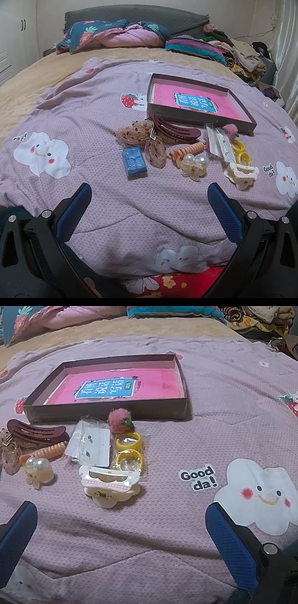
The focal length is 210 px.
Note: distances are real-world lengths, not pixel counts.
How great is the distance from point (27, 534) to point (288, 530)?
11.02 inches

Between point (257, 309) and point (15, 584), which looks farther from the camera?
point (257, 309)

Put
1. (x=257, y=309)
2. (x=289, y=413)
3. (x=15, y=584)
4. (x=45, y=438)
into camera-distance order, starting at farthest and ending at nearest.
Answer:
(x=257, y=309) > (x=289, y=413) > (x=45, y=438) > (x=15, y=584)

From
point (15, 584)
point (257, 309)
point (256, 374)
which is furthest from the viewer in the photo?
point (257, 309)

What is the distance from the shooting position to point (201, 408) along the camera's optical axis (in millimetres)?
358

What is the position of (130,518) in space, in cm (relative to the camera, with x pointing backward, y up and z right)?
(-22.7, -7.2, -2.0)

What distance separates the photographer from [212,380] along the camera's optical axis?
428mm

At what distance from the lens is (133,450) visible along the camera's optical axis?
0.912ft

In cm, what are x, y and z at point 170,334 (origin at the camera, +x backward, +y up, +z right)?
(-76.8, 50.2, 10.4)

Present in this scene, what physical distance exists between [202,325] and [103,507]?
1.061 metres

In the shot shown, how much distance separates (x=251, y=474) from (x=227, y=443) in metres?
0.063

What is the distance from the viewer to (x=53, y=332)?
108.4 cm

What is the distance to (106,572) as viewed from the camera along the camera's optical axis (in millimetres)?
203

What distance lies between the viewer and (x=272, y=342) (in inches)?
50.44

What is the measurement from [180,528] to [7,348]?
4.826ft

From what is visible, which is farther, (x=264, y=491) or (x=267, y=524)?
(x=264, y=491)

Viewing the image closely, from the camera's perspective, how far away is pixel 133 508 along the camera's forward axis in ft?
0.772

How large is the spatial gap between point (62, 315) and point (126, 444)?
1.291 metres

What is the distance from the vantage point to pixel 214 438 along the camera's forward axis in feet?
1.002

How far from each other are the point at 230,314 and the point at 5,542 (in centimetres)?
182.7

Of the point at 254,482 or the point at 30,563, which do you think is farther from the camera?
the point at 254,482

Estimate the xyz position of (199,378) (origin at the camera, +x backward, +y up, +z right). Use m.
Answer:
(-0.436, 0.168, 0.115)

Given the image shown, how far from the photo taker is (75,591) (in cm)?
19.9
